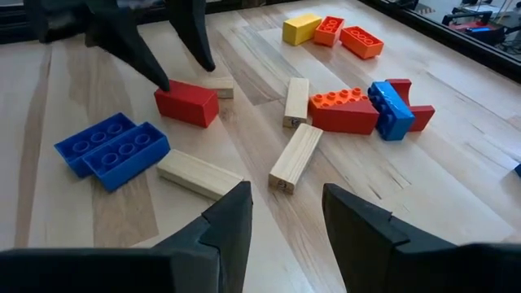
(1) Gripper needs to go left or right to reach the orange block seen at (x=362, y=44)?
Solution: right
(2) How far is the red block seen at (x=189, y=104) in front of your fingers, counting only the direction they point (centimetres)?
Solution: approximately 17.1 cm
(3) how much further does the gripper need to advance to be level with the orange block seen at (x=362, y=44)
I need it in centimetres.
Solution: approximately 32.2 cm
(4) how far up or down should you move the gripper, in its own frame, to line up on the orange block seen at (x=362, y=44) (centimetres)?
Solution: up: 6.0 cm
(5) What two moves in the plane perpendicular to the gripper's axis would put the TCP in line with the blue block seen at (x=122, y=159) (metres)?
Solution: left: 0.138 m, down: 0.037 m
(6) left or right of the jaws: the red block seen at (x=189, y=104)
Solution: left
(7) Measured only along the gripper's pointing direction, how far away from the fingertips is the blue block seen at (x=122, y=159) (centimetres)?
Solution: approximately 11.9 cm
